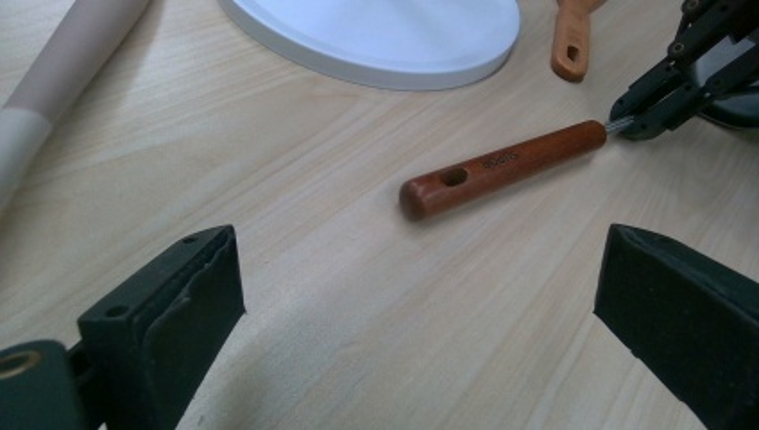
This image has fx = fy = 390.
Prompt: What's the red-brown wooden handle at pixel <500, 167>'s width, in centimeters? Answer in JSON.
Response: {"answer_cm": 1.6}

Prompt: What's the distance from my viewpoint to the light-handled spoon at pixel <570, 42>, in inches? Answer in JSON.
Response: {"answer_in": 10.6}

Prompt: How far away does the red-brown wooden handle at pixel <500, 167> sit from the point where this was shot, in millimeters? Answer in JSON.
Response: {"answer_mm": 172}

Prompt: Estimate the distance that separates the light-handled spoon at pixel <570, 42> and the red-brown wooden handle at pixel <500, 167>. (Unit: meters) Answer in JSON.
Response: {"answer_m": 0.160}

